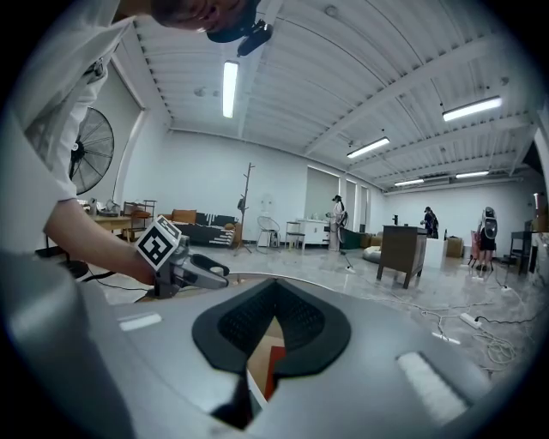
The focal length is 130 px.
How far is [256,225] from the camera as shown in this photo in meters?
3.351

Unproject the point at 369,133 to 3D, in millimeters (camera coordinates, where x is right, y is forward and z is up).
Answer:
(2178, 2328, 1972)

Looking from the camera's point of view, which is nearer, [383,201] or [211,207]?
[211,207]

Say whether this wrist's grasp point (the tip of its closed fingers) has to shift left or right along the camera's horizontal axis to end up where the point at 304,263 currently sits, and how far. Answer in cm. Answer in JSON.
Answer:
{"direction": "right", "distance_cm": 49.3}

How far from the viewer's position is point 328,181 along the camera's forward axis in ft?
13.955

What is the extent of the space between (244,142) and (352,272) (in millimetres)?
3828

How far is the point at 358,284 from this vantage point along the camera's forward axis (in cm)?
132.5

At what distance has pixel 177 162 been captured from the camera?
2684 millimetres

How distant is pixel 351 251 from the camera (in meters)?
3.365

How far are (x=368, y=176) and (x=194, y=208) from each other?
625.2cm

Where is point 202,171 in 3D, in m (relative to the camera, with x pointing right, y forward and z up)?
(-1.875, 2.905, 1.169)

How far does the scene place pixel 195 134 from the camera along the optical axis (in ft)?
9.115

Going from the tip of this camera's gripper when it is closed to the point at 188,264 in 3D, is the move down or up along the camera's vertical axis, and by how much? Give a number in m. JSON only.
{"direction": "down", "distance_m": 0.037}

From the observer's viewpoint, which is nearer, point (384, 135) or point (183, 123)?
point (384, 135)

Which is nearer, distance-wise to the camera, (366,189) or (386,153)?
(386,153)

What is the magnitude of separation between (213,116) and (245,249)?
3192 millimetres

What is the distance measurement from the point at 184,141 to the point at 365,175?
6.323 meters

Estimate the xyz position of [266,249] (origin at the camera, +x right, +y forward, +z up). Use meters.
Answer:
(-0.225, 2.861, -0.738)

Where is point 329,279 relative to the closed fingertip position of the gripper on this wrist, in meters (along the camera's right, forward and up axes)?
(0.692, 1.392, -0.740)

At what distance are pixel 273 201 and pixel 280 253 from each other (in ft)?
4.501

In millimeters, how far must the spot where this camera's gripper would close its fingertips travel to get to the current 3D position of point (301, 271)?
1826

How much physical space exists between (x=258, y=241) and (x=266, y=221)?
53.0 centimetres

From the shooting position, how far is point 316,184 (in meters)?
4.040

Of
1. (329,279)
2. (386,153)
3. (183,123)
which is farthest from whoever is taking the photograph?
(386,153)

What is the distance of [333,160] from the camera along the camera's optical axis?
3936mm

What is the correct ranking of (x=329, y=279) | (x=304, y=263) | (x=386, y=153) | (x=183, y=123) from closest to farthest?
(x=329, y=279)
(x=304, y=263)
(x=183, y=123)
(x=386, y=153)

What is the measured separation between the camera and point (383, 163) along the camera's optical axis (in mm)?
3386
